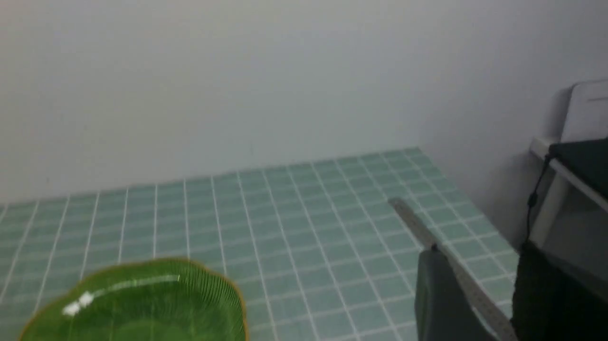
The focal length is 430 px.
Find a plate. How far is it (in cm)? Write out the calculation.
Position in the image: (143, 304)
Edges: (57, 299), (242, 299)
Apparent size = 242 − 57 = 185 px
Physical size ≈ 21.3 cm
Depth = focal length × physical size ÷ apparent size = 430 × 21.3 ÷ 185 = 49.5 cm
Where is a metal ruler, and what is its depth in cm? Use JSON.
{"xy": [413, 219], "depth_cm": 65.7}
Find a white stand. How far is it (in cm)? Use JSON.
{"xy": [561, 189], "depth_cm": 94.2}
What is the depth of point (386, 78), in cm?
72.4
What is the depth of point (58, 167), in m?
0.684
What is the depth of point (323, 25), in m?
0.641
